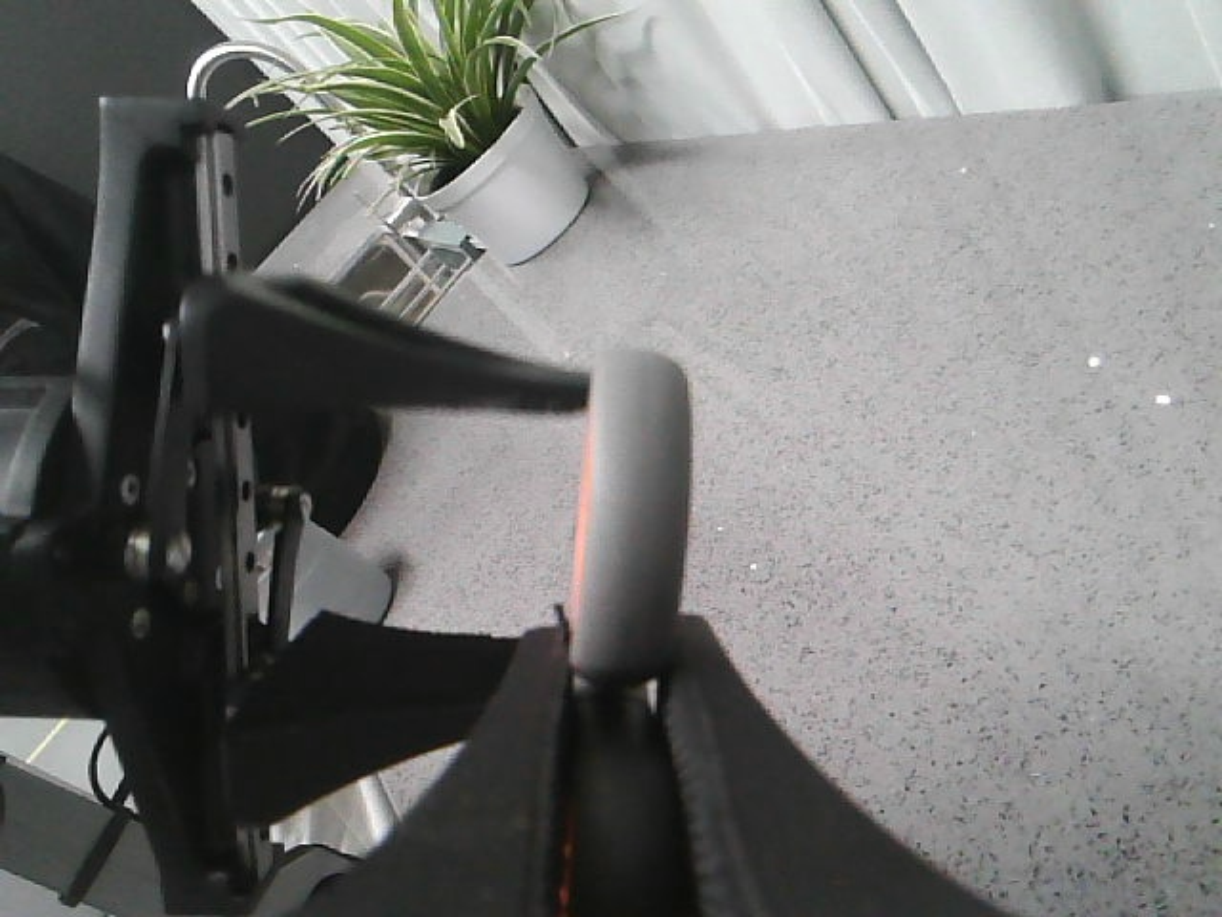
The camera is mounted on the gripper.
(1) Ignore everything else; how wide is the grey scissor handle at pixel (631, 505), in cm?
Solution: It's about 1.1 cm across.
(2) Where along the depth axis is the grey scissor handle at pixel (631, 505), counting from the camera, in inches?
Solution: Close to 3.7 in.
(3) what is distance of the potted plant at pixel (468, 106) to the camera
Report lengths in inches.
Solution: Close to 39.7 in.
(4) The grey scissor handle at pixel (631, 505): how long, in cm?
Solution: It's about 3.5 cm long.
